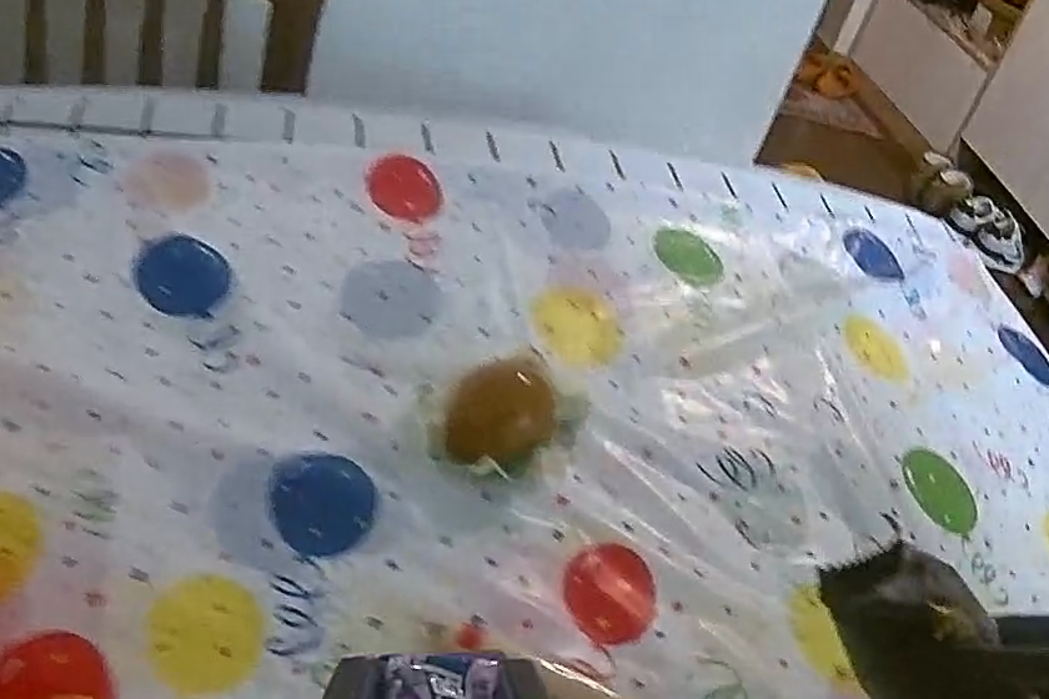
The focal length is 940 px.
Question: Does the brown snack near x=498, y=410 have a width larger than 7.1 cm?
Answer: no

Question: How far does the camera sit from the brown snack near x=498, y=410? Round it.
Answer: The depth is 34 cm.

